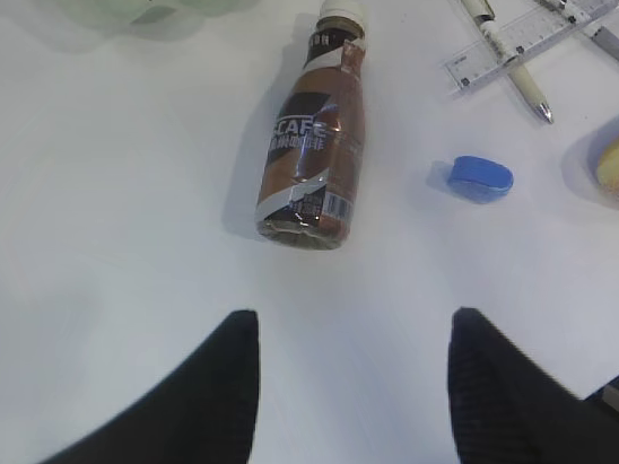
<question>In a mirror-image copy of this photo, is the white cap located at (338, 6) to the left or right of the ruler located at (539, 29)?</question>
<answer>right</answer>
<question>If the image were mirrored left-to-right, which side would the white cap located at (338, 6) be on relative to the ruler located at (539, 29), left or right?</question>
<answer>right</answer>
